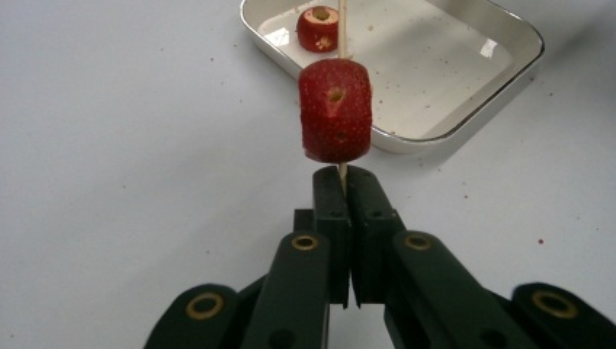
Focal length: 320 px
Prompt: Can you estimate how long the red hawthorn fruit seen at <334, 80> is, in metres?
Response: It comes to about 0.028 metres.

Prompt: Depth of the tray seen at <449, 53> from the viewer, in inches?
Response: The depth is 8.1 inches.

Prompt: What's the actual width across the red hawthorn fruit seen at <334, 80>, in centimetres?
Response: Close to 1.9 centimetres.

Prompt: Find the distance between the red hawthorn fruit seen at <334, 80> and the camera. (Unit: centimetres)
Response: It's 8.1 centimetres away.

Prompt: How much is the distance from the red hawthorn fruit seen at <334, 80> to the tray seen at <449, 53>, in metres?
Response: Somewhere around 0.162 metres.

